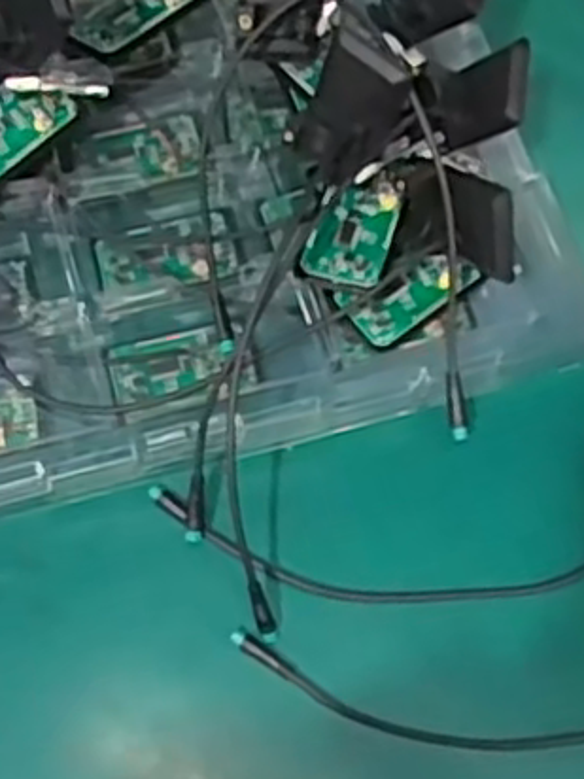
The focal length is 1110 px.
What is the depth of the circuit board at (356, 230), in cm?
57.6
